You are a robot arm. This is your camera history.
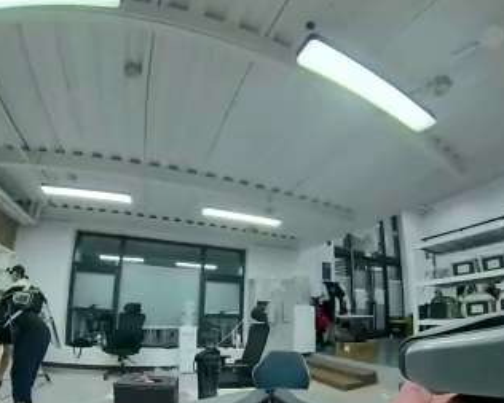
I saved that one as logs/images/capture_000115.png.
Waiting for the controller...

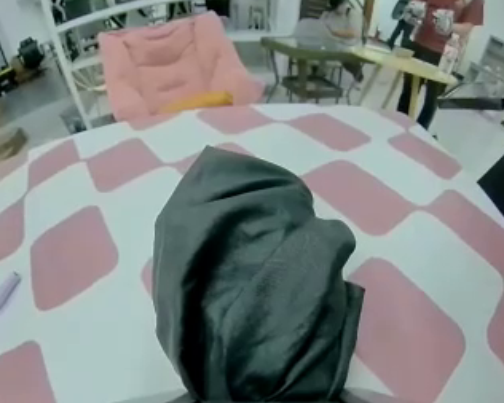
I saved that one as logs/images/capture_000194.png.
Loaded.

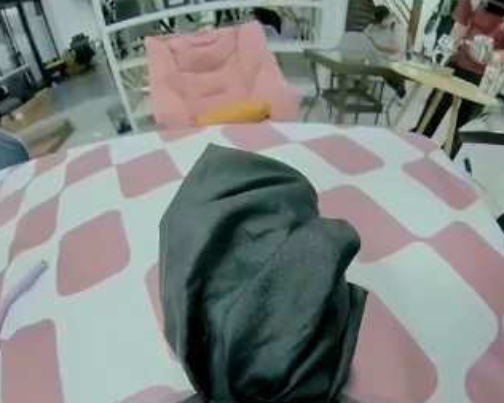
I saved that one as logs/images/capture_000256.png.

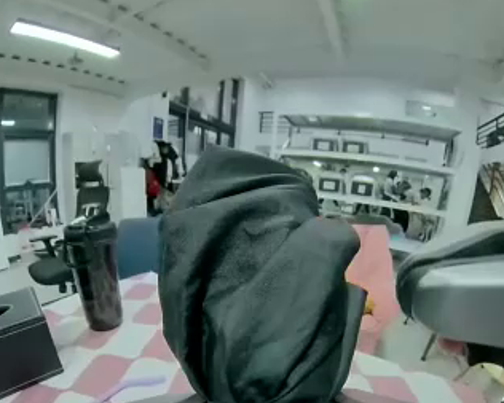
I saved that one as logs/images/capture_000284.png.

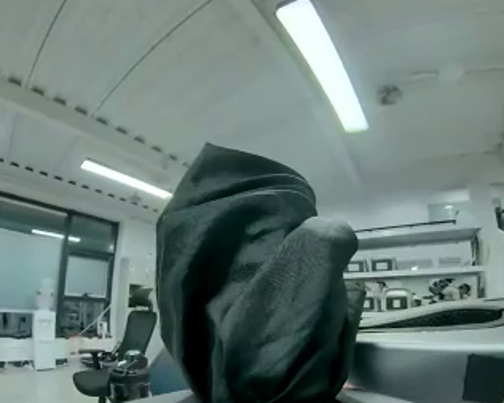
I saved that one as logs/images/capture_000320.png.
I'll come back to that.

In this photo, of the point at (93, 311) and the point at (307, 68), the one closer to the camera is the point at (307, 68).
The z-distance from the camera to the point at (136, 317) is 1.94 meters.
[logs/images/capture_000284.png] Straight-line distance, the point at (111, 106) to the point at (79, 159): 1.45 meters.
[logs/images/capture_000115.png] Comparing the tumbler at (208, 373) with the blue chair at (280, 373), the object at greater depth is the blue chair.
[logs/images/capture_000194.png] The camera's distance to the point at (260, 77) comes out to 2.46 meters.
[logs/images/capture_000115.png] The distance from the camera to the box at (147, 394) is 0.57 meters.
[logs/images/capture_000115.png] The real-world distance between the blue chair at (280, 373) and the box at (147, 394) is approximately 1.28 meters.
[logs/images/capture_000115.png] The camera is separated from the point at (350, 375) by 2.89 meters.
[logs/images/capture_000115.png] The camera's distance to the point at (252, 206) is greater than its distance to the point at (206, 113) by 1.85 meters.
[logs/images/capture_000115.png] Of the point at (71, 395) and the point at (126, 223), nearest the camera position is the point at (71, 395).
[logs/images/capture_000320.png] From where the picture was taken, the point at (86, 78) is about 2.00 meters away.
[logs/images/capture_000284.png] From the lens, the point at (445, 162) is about 2.43 meters away.
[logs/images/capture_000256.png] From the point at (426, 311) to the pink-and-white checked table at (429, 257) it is 0.05 meters.
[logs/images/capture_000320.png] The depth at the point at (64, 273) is 3.48 meters.
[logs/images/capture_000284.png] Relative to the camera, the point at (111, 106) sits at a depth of 4.36 meters.
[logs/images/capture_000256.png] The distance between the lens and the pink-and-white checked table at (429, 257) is 0.16 meters.
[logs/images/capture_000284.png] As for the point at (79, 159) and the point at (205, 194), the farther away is the point at (79, 159).
